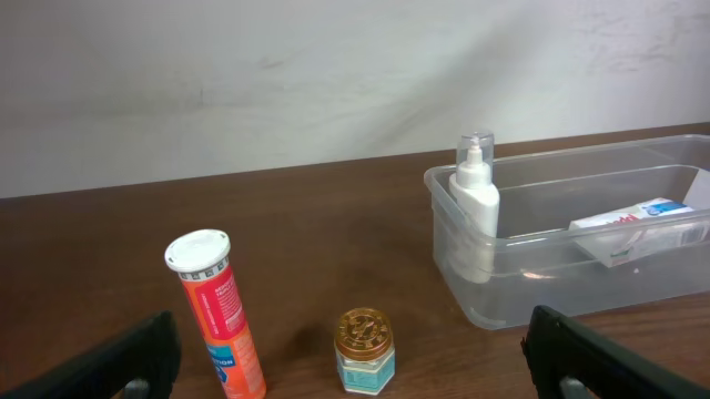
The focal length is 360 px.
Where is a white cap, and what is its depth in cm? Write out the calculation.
Pixel: (198, 249)
Edge pixels: (166, 261), (229, 240)
Size in pixels = sqrt((229 - 166)^2 + (261 - 240)^2) = 66 px
True size ≈ 3.4 cm
Distance = focal length * true size / size in pixels = 360 * 3.4 / 66 = 18.5 cm
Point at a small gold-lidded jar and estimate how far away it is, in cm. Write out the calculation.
Pixel: (363, 331)
Edge pixels: (336, 351), (394, 351)
Size in pixels = 394 - 336 = 58 px
True size ≈ 3.9 cm
Distance = focal length * true size / size in pixels = 360 * 3.9 / 58 = 24.2 cm
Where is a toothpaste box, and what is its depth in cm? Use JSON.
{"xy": [617, 247], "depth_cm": 25.7}
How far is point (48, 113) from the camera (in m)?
0.537
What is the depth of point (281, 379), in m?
0.272
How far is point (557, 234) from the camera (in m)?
0.249
